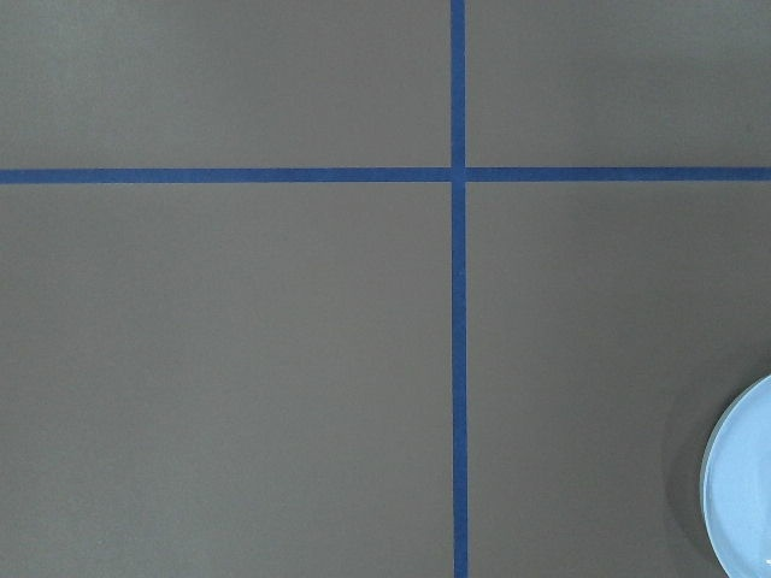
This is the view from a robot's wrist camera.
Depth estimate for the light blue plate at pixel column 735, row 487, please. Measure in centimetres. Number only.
39.1
